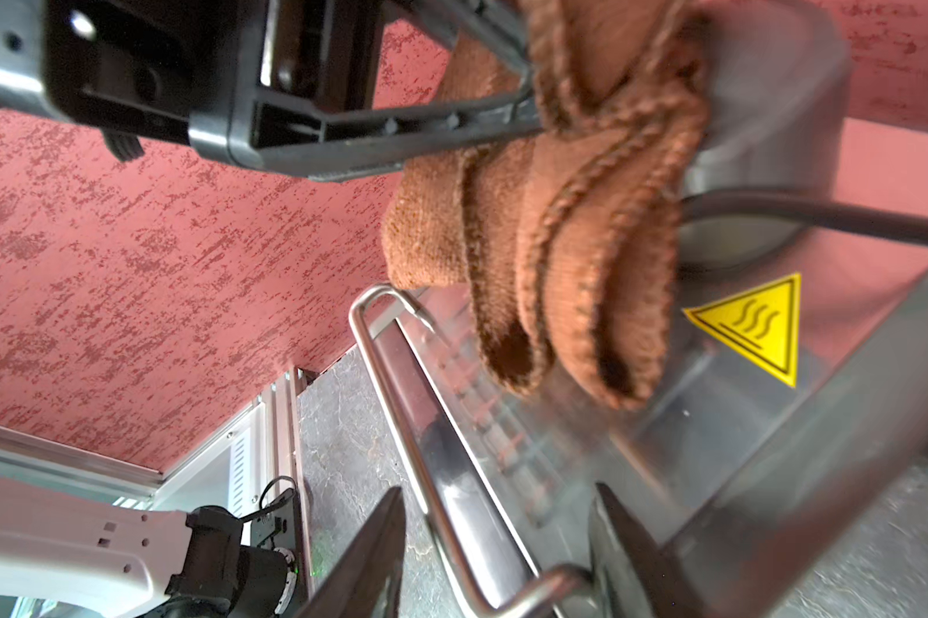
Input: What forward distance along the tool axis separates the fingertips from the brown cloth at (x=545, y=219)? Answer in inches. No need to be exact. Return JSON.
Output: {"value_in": 1}
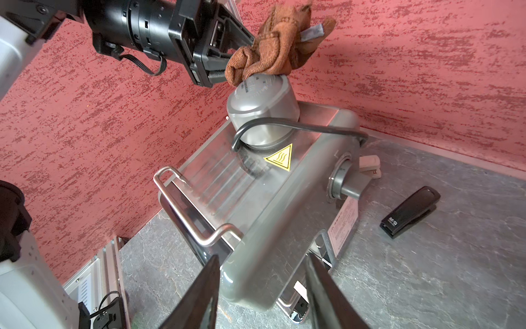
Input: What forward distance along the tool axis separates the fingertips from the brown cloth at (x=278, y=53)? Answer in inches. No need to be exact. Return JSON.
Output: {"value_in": 6}
